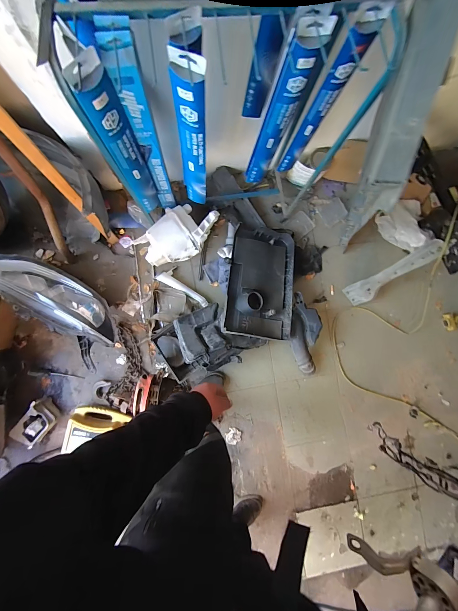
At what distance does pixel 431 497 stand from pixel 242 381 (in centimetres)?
113.4

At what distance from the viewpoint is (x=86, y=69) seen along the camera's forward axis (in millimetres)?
432

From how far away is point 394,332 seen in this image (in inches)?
52.58

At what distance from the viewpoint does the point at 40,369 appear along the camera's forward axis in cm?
120.4

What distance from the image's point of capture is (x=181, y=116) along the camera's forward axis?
552 mm

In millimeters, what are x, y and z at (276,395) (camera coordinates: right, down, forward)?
(228, 427, 1292)

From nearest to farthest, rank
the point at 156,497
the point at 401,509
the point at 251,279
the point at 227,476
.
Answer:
the point at 156,497, the point at 227,476, the point at 251,279, the point at 401,509

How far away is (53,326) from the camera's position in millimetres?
1060

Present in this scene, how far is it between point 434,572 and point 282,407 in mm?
1027

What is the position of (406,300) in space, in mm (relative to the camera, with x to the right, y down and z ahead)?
(848, -26, 1298)

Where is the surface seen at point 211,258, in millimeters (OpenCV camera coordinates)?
(-83, -220, 1264)

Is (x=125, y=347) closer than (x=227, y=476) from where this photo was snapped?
No

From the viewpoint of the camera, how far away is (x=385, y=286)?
4.331 ft

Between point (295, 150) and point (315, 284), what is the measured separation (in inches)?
24.89

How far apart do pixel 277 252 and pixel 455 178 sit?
100.0cm

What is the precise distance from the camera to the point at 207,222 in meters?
1.106

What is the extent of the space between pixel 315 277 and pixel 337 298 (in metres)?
0.149

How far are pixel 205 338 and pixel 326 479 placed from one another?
0.918m

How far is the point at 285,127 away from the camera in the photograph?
703 millimetres

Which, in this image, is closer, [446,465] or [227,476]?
[227,476]

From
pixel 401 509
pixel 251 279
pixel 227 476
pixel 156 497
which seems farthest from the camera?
pixel 401 509

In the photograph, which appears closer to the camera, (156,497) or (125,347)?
(156,497)

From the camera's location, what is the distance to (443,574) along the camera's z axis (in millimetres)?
284
